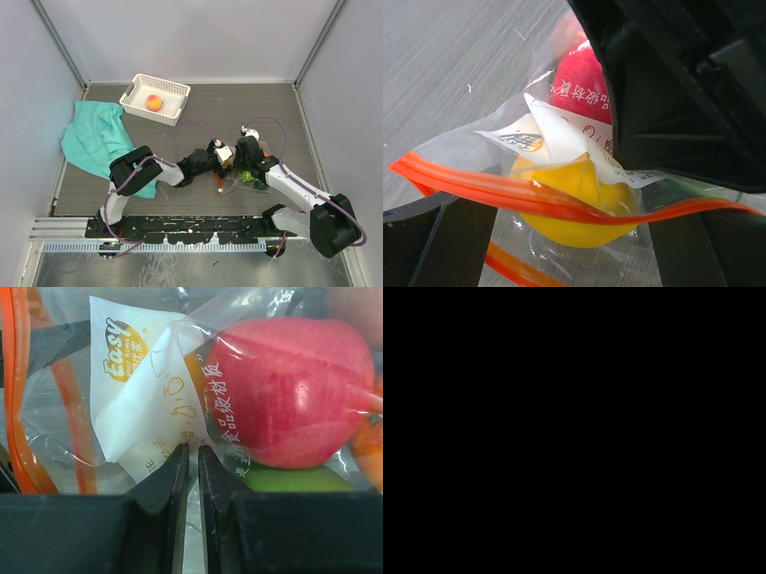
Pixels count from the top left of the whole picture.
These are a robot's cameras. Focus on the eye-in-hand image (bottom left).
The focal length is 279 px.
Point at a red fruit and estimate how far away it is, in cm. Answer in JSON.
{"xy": [293, 400], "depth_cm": 11.3}
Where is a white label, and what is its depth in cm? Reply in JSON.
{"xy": [137, 386], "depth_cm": 12.2}
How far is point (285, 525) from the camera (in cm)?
3.2
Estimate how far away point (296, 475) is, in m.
0.138
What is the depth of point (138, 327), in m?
0.123
